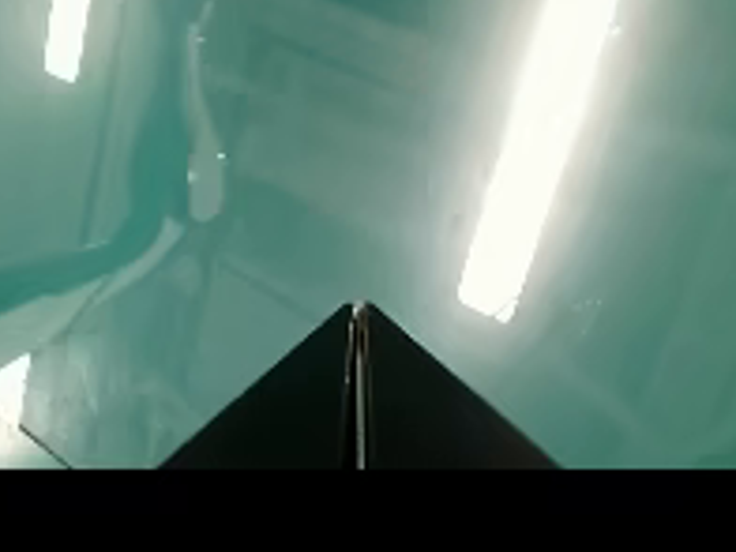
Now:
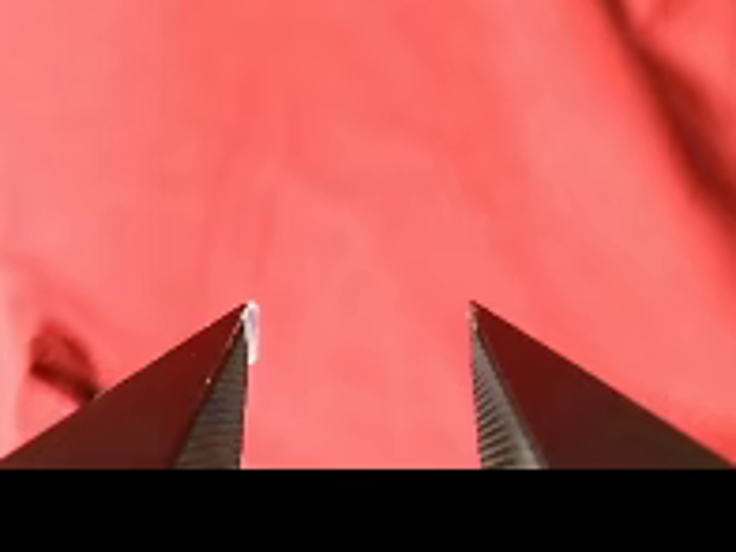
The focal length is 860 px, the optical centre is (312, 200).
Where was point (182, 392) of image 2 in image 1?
on the gripper
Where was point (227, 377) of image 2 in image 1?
on the gripper
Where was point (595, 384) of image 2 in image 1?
on the gripper
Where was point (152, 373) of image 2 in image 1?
on the gripper
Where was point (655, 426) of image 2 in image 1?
on the gripper
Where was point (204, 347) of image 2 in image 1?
on the gripper
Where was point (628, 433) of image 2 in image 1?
on the gripper
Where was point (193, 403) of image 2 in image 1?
on the gripper
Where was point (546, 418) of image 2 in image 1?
on the gripper
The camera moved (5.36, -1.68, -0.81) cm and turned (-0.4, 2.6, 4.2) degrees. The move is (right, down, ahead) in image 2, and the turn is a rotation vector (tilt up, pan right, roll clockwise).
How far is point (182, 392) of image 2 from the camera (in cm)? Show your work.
Same point in image 1: it moves with the camera, so can't triangulate
Depth by eye ≈ 12.6 cm
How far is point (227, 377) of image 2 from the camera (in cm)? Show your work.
Same point in image 1: it moves with the camera, so can't triangulate
Depth by eye ≈ 14.1 cm
